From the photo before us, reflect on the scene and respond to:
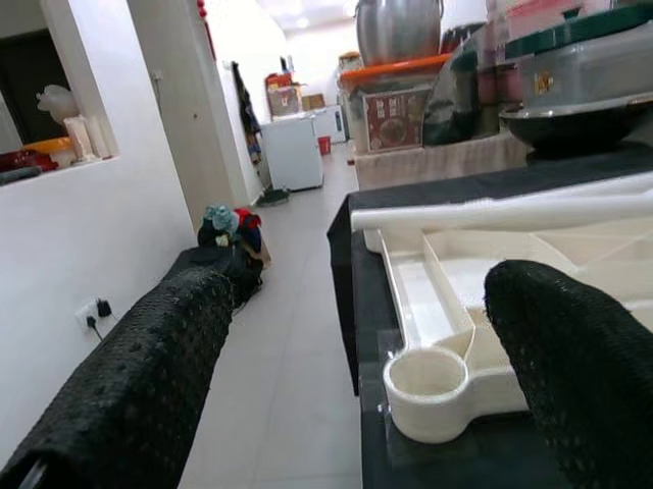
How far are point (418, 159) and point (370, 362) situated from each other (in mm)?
1034

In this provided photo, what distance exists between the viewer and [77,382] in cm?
6.0

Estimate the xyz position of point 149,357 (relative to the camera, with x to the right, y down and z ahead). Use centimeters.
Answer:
(-2.8, 1.8, 6.5)

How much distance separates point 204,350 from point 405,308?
30.9 cm

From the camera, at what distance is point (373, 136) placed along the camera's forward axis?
1295 millimetres

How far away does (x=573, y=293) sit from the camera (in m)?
0.077

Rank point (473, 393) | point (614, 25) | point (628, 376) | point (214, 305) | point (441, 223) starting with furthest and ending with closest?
point (614, 25)
point (441, 223)
point (473, 393)
point (214, 305)
point (628, 376)

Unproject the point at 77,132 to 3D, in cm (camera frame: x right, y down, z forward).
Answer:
(-96.7, -42.2, 158.5)

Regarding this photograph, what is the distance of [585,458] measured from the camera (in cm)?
6.9

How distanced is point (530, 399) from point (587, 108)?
1.010 meters

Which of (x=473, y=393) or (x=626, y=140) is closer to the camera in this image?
(x=473, y=393)

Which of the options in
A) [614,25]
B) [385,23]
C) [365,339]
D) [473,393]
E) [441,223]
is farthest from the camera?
[385,23]

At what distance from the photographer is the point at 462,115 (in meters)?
1.263

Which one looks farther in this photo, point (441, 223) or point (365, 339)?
point (441, 223)

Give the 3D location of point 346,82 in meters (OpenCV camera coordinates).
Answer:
(0.054, -0.494, 1.269)

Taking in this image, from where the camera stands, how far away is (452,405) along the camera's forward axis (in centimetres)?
22.1

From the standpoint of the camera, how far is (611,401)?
6.2 centimetres

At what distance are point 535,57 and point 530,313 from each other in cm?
114.6

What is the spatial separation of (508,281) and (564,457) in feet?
0.118

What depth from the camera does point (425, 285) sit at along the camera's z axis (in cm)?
41.2

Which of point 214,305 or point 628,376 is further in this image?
point 214,305

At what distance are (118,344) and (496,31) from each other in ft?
4.800

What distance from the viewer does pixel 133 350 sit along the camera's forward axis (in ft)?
0.212
